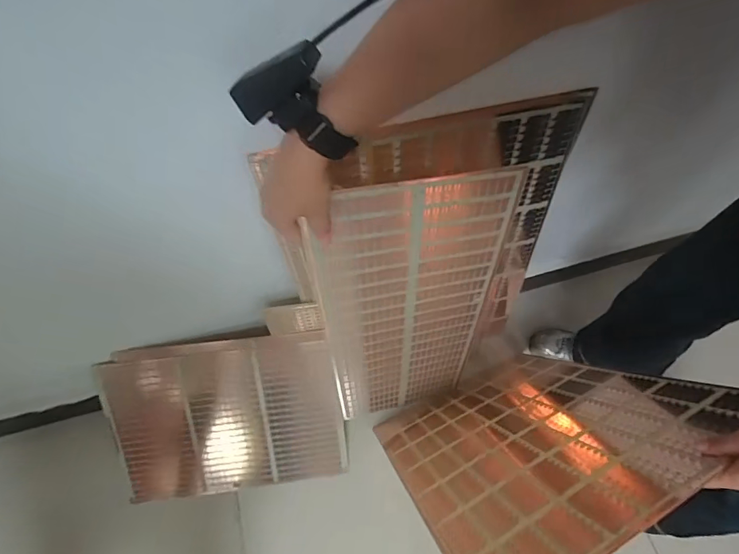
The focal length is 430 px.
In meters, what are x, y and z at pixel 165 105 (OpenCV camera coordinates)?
(-0.244, -0.208, 0.548)

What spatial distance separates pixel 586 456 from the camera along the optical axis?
515 mm

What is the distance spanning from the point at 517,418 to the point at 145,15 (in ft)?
2.38

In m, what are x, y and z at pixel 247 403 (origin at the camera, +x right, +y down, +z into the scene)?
(-0.239, 0.255, 0.879)

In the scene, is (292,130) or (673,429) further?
(673,429)

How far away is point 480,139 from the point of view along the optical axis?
0.56 metres

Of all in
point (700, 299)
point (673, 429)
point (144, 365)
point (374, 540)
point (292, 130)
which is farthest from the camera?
point (374, 540)

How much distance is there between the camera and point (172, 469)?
0.90 metres

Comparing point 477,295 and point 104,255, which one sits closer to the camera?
point 477,295

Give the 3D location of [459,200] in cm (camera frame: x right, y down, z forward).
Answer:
(10.3, -8.6, 47.3)

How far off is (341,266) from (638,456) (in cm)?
40.5

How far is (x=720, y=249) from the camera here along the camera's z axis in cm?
55.9

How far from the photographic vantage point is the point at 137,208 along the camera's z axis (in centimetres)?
66.0

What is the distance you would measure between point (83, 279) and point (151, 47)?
1.328 feet

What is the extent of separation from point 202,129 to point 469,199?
0.35 m

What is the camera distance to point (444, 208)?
0.48 m

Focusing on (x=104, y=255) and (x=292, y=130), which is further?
(x=104, y=255)

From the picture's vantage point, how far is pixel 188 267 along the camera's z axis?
0.75 metres

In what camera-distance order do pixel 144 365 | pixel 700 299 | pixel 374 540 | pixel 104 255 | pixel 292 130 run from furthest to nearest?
1. pixel 374 540
2. pixel 144 365
3. pixel 104 255
4. pixel 700 299
5. pixel 292 130

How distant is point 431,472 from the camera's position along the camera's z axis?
65.2 cm

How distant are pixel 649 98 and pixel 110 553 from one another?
136.2cm

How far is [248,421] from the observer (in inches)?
34.94

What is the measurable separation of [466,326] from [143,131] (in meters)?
0.54
